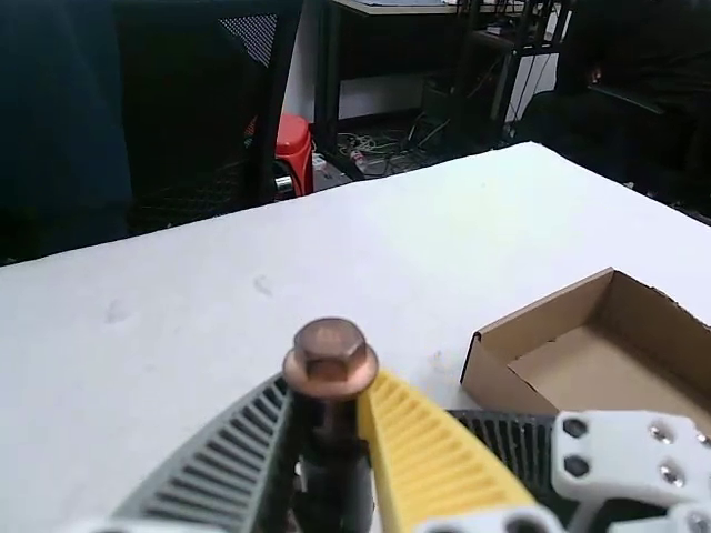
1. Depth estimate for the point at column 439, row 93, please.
~229.0 cm
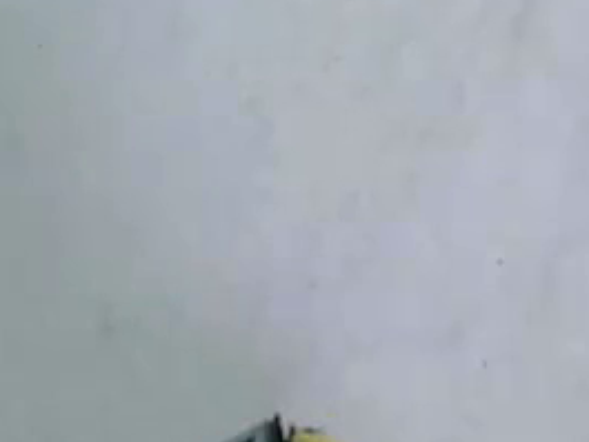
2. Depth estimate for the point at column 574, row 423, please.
~15.2 cm
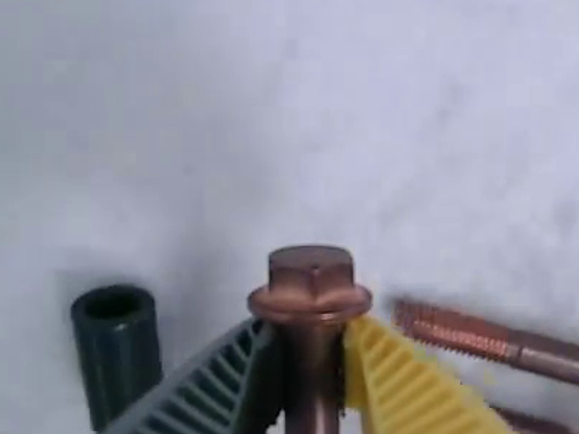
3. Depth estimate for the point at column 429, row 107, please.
~14.4 cm
